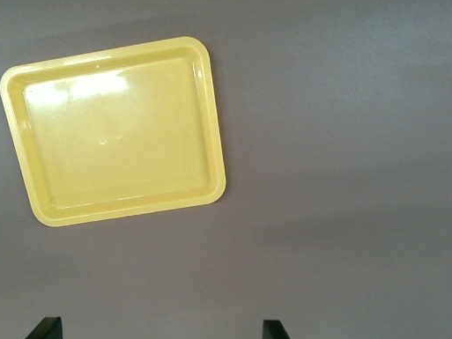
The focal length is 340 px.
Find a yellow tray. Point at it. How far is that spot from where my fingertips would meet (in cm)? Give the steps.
Where the fingertips would meet: at (165, 326), depth ≈ 16.4 cm
Yellow tray: at (115, 130), depth ≈ 57.6 cm
Forward = object depth - fingertip depth = 57.6 - 16.4 = 41.2 cm
Right of the fingertips ≈ -11.1 cm
Down from the fingertips ≈ -18.0 cm
Distance = sqrt(forward^2 + right^2 + down^2) = sqrt(41.2^2 + (-11.1)^2 + (-18.0)^2) = 46.3 cm
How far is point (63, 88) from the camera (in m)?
0.560
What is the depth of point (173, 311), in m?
0.654
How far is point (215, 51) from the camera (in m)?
0.542
